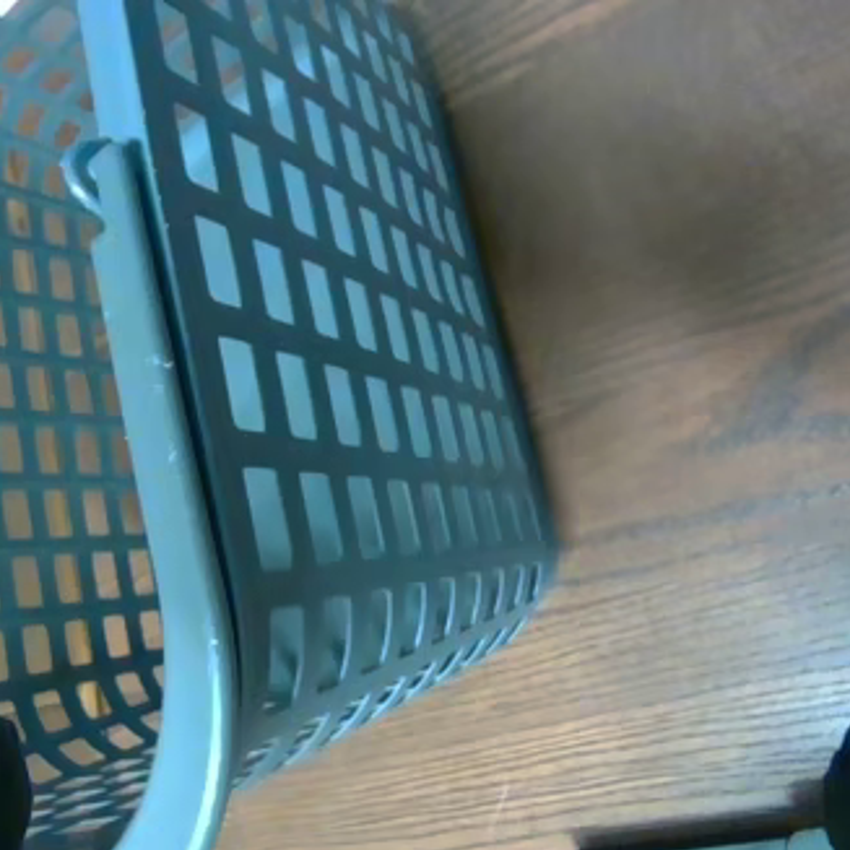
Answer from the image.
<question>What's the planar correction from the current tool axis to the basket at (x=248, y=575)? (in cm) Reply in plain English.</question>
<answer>It's 3.5 cm to the left and 2.4 cm down.</answer>
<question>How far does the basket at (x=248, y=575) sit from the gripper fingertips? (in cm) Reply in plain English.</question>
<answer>My estimate: 8.7 cm.</answer>
